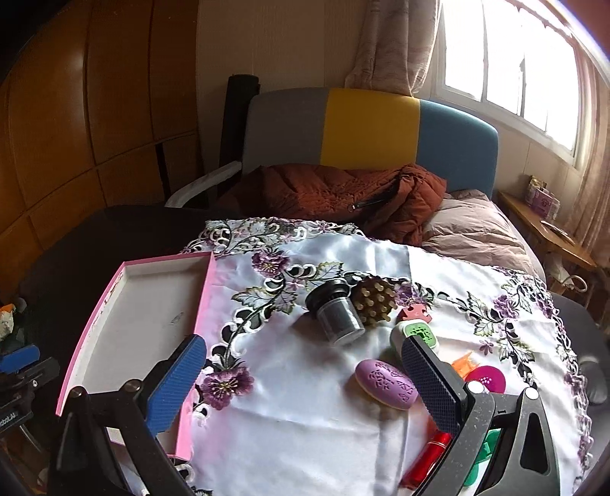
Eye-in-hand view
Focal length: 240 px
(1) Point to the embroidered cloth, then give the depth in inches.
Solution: column 305, row 439, 7 inches
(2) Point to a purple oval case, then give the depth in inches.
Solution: column 387, row 384, 8 inches
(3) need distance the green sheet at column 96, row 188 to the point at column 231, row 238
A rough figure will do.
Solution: Green sheet not found
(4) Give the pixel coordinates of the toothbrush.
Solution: Not found
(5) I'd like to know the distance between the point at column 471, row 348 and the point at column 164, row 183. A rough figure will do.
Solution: 57 inches
